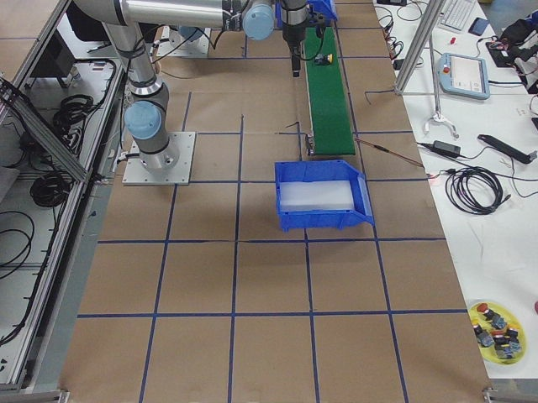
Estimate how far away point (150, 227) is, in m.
1.088
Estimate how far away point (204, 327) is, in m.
0.929
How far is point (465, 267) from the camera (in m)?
1.088
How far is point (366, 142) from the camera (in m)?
1.267
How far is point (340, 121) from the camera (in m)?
1.232
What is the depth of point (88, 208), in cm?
205.1
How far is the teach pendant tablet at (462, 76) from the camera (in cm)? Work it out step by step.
Real span ≈ 24.3 cm
Edges: (436, 74), (487, 78)
Apparent span = √((487 - 436)² + (78 - 74)²) = 51 px
Focal length ≈ 310 px
Distance = focal length · real span / apparent span = 310 · 24.3 / 51 = 147.7 cm
